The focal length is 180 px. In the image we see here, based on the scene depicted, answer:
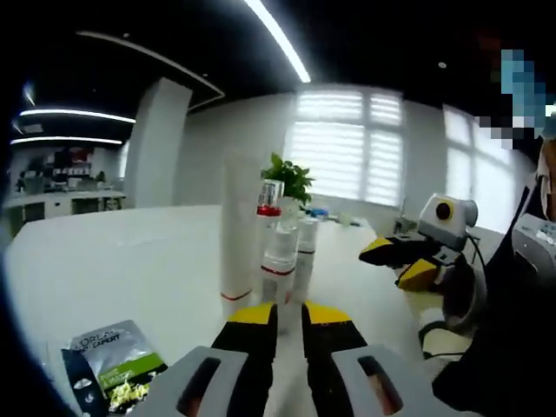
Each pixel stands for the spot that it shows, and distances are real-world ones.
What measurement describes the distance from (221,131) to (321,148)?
6.145 ft

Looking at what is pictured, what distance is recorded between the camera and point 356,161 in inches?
92.09

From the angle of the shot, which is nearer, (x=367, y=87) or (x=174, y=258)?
(x=174, y=258)

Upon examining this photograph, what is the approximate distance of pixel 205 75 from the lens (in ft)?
6.539

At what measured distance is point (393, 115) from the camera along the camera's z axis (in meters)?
2.055

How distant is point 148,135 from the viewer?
192.5 centimetres

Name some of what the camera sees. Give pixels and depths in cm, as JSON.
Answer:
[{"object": "white table", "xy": [130, 261], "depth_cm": 26.5}, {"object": "tall white tube", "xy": [236, 228], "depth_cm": 18.3}, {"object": "small white bottle", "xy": [306, 254], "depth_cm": 23.2}, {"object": "potted plant", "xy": [291, 178], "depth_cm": 106.9}]

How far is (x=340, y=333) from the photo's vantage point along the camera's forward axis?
0.076m

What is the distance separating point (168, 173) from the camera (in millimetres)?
2436

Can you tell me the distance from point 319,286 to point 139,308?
0.968ft

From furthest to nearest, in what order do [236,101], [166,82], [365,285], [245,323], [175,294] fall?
[236,101]
[166,82]
[365,285]
[175,294]
[245,323]

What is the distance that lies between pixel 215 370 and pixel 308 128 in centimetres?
286.7

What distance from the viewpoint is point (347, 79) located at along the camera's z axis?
7.147ft

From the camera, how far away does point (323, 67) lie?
200.5 cm

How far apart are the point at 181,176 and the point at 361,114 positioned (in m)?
3.597

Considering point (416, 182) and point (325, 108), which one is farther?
point (325, 108)

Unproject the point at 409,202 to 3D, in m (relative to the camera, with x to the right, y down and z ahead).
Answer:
(1.668, -0.235, 2.092)

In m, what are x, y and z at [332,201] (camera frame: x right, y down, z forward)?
(0.636, -0.264, 2.498)
